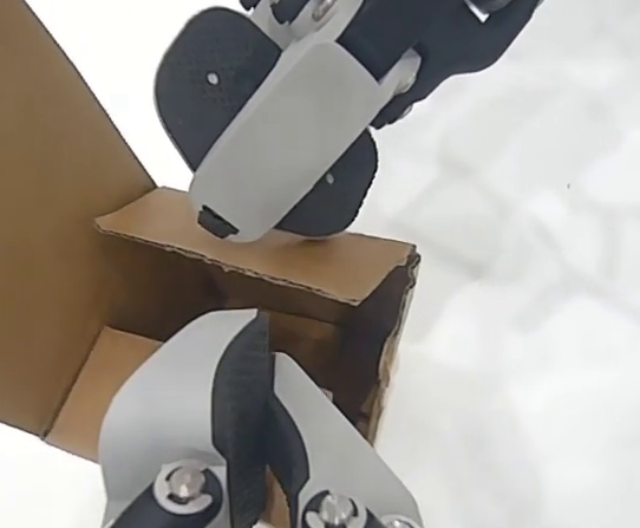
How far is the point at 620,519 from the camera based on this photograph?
0.648 feet

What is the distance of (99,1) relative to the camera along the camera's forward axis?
1.087ft

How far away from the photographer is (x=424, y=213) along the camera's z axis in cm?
26.0

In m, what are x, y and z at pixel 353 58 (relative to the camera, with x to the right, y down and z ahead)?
(0.006, -0.040, 0.121)

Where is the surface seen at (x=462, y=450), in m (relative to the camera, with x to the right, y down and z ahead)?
(0.054, 0.070, 0.211)

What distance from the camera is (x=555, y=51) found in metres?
0.296

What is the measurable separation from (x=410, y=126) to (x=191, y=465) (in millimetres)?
226

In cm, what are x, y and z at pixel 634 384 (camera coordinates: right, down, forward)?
(12.0, 4.6, 22.0)

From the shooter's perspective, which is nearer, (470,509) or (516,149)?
(470,509)

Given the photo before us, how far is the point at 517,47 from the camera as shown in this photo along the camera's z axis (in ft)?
0.980

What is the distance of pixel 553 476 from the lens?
0.674 ft

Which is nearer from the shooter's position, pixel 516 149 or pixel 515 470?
pixel 515 470

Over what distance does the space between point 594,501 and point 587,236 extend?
0.108 metres

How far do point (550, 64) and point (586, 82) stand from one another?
0.018 m

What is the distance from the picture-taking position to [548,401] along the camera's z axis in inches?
8.62

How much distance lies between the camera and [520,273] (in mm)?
244

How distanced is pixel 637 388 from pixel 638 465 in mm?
30

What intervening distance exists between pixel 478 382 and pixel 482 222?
71 mm

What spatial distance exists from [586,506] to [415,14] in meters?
0.175

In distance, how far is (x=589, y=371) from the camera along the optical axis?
0.223 m
